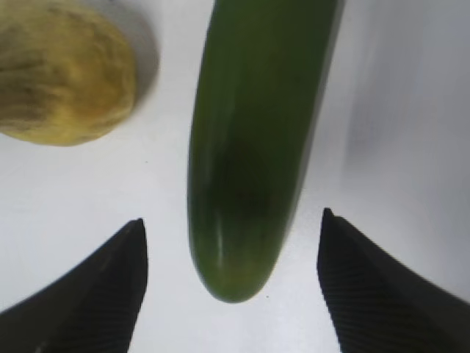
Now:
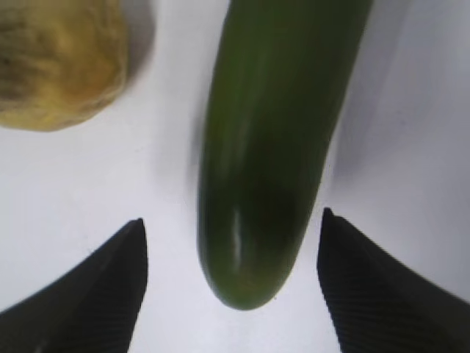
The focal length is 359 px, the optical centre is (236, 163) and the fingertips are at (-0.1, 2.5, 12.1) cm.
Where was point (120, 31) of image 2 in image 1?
[125, 63]
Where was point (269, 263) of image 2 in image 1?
[251, 259]
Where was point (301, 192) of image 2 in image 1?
[277, 193]
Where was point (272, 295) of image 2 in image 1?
[258, 289]
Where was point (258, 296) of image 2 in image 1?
[243, 290]
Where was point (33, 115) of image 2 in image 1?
[52, 132]
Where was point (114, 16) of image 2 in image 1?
[120, 50]
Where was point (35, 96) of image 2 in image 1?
[52, 116]
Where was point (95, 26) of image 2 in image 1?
[102, 58]
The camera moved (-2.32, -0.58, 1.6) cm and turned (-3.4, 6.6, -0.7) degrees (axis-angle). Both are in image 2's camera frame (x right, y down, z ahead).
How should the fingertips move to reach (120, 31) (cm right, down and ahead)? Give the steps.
Same point in image 1: (125, 63)
Lens distortion: small
With the camera's turn undone = (125, 63) rotated by (3.4, -6.6, 0.7) degrees = (77, 33)
Shift in x = 77 − 120 = -43 px
Pixels from centre = 77 − 236 = -159 px
Depth = (focal length × move right − pixels from centre × move ahead) / shift = (359 × (-2.32) − (-159) × 1.6) / (-43) = (-832.88 − (-254.4)) / (-43) = -578.48 / (-43) = 13.5 cm
Right of the camera = (x − centre x) × depth / focal length = (120 − 236) × 13.5 / 359 = -4.4 cm
Down from the camera = (y − centre y) × depth / focal length = (31 − 163) × 13.5 / 359 = -5.0 cm
From the fingertips = (right, down, depth) − fingertips = (-4.4, -5.0, 13.5) − (-0.1, 2.5, 12.1) = (-4.3, -7.5, 1.4) cm
Is that point where the fingertips would close? no
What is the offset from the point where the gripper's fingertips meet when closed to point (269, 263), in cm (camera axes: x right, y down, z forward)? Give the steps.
Same point in image 1: (251, 259)
Lens distortion: small
With the camera's turn undone = (251, 259) rotated by (3.4, -6.6, 0.7) degrees = (209, 237)
Shift in x = 209 − 269 = -60 px
Pixels from centre = 209 − 236 = -27 px
Depth = (focal length × move right − pixels from centre × move ahead) / shift = (359 × (-2.32) − (-27) × 1.6) / (-60) = (-832.88 − (-43.2)) / (-60) = -789.68 / (-60) = 13.2 cm
Right of the camera = (x − centre x) × depth / focal length = (269 − 236) × 13.2 / 359 = 1.2 cm
Down from the camera = (y − centre y) × depth / focal length = (263 − 163) × 13.2 / 359 = 3.7 cm
From the fingertips = (right, down, depth) − fingertips = (1.2, 3.7, 13.2) − (-0.1, 2.5, 12.1) = (1.3, 1.2, 1.1) cm
Is that point where the fingertips would close? maybe
